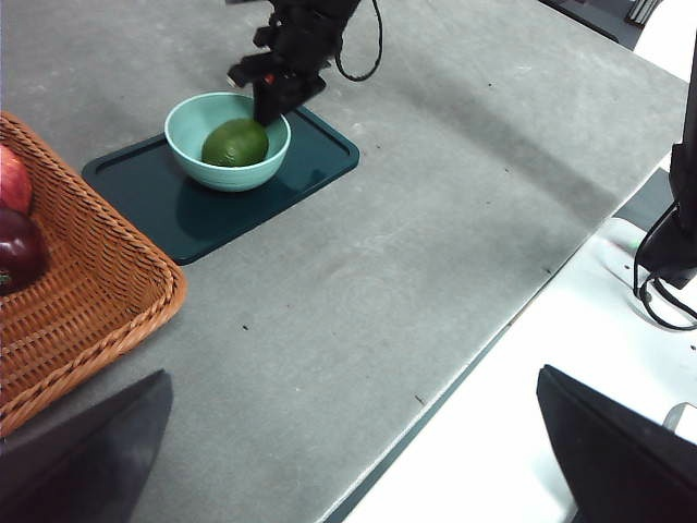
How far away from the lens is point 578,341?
0.474 m

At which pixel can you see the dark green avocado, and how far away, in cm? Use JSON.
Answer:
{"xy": [234, 143], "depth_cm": 49.0}

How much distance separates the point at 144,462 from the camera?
10.9 centimetres

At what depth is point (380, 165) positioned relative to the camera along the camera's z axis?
589mm

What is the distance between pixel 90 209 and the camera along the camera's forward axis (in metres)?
0.401

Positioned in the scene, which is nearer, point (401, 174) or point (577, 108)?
point (401, 174)

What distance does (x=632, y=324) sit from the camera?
0.499 meters

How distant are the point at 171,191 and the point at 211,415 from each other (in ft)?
0.788

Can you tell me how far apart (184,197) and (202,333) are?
158 mm

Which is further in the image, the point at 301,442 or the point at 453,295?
the point at 453,295

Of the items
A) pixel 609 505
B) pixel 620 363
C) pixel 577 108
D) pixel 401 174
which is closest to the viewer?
pixel 609 505

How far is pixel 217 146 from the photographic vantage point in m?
0.487

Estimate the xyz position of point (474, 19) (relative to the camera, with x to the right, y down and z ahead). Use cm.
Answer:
(20.8, -43.1, 88.1)

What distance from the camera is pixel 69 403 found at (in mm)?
360

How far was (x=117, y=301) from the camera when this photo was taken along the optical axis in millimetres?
408

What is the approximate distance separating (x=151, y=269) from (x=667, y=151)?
2.339 feet

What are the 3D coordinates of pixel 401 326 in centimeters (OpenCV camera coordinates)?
(4.0, 5.9, 45.0)

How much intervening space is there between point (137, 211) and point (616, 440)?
47.2cm
